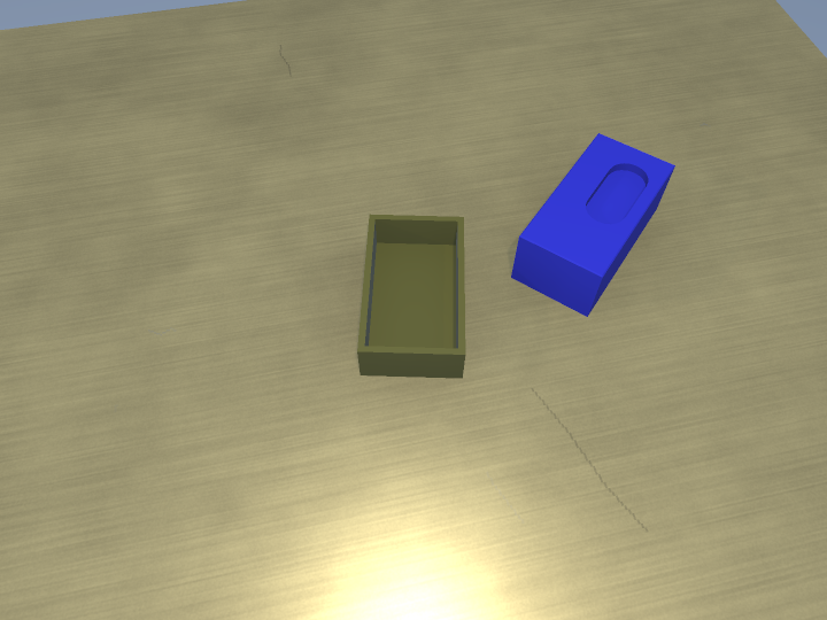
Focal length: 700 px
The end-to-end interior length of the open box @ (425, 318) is 2.4 inches.
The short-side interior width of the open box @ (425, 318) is 1.3 inches.
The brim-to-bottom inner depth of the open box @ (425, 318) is 0.6 inches.
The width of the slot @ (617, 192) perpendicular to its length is 0.6 inches.
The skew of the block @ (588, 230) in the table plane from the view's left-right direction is 56°.
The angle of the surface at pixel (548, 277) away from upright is 0°.
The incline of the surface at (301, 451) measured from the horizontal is 0°.
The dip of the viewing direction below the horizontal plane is 56°.
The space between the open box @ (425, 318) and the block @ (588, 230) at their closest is 0.8 inches.
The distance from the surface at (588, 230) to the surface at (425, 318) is 2.8 inches.
